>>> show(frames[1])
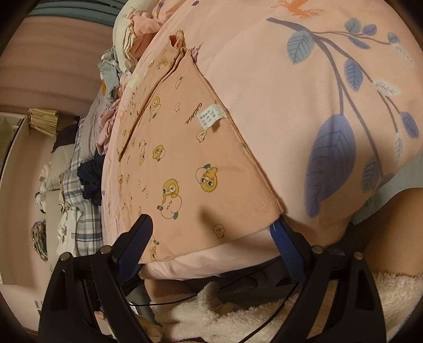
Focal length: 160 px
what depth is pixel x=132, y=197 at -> Approximately 29.9 centimetres.
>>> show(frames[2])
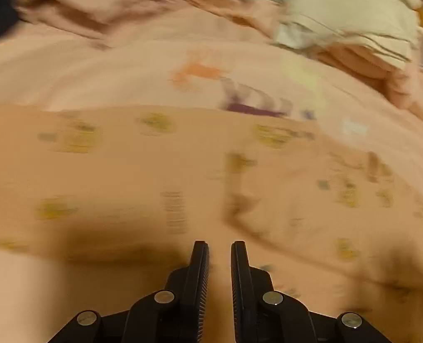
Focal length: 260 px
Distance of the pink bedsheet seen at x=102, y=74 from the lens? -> Approximately 23.0 centimetres.
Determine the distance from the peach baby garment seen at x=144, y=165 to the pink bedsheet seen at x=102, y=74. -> Approximately 11.4 centimetres.
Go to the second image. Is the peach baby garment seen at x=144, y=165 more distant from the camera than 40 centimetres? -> No.
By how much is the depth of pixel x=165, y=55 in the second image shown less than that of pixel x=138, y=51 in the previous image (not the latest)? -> 17.4 centimetres.
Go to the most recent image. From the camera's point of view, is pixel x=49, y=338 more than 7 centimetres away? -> Yes.
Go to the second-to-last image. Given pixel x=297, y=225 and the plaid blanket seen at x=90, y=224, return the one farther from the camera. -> The plaid blanket seen at x=90, y=224.
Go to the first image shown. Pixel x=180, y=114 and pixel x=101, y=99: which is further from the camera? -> Pixel x=101, y=99.
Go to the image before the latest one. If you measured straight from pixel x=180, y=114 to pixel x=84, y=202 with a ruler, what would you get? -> Approximately 88.8 centimetres.
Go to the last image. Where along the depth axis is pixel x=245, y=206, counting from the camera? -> Approximately 20.3 centimetres.
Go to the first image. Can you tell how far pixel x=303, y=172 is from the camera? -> Approximately 9.1 centimetres.
